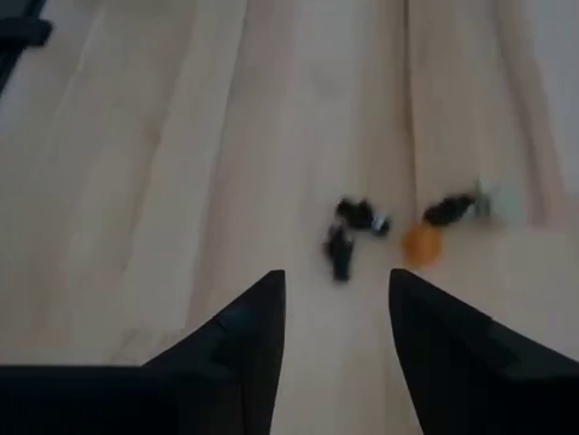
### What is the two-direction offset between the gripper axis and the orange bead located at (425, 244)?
2.6 inches to the right; 1.5 inches down.

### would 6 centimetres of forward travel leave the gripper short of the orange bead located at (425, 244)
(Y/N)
Y.

